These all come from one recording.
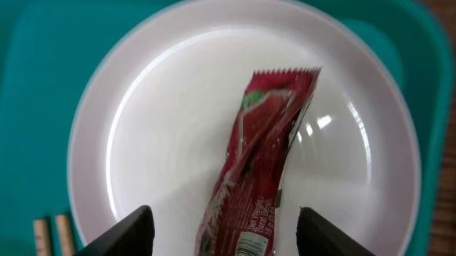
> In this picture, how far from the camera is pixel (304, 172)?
14.1 centimetres
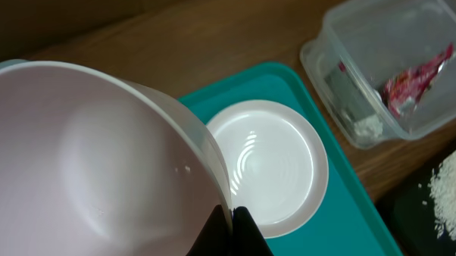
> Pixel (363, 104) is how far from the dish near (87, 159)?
30.1 centimetres
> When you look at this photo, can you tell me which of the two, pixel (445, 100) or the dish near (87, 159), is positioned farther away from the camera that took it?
pixel (445, 100)
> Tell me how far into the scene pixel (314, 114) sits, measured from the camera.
36.5 centimetres
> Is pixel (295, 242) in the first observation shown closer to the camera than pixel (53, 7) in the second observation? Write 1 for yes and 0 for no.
1
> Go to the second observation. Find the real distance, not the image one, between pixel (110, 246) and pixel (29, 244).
3.6 centimetres
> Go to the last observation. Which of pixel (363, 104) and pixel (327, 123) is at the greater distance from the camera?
pixel (327, 123)
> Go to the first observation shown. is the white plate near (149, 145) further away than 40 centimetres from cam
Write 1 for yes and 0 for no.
0
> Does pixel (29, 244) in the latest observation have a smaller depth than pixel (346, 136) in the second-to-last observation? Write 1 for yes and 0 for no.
1
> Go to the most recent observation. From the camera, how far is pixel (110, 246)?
13.2 centimetres
